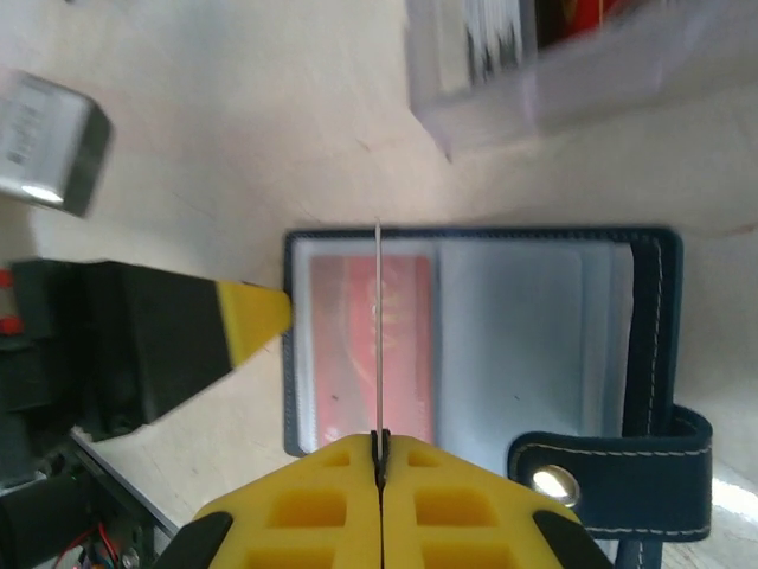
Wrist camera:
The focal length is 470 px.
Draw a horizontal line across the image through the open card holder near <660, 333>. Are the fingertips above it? no
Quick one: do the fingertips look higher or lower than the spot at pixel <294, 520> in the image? higher
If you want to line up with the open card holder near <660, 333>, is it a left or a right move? right
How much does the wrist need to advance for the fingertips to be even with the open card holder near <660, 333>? 3.9 centimeters
